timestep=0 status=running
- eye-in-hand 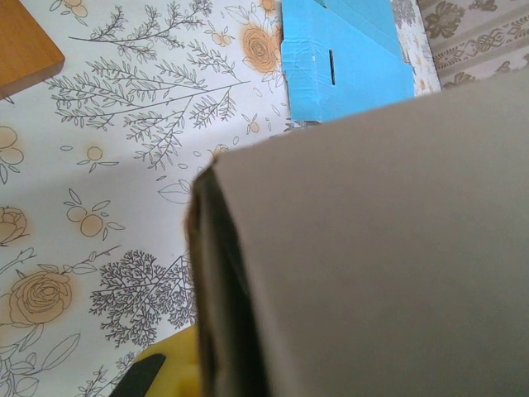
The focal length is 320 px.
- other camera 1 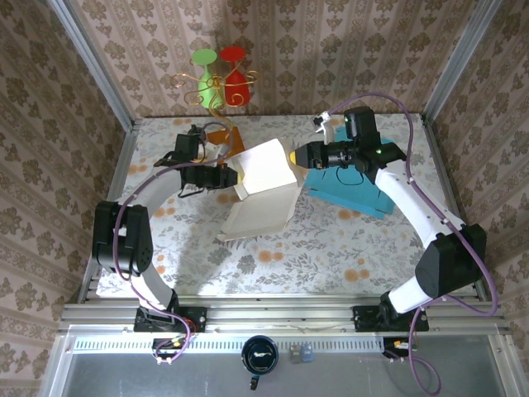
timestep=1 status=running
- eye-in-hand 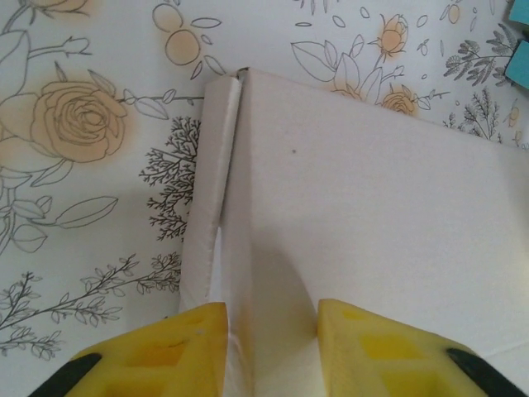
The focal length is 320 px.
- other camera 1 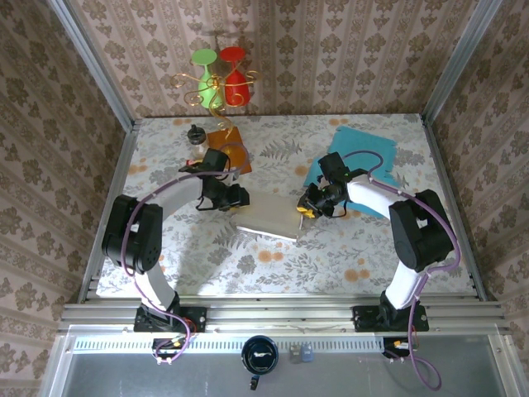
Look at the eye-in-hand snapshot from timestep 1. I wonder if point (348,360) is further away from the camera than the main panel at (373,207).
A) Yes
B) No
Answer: B
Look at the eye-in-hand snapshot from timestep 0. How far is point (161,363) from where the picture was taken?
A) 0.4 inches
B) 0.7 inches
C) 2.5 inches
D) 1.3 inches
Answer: C
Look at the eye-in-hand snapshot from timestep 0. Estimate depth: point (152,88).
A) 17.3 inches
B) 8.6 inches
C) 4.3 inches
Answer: B
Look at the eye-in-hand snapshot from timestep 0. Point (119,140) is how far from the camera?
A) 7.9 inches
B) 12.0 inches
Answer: A
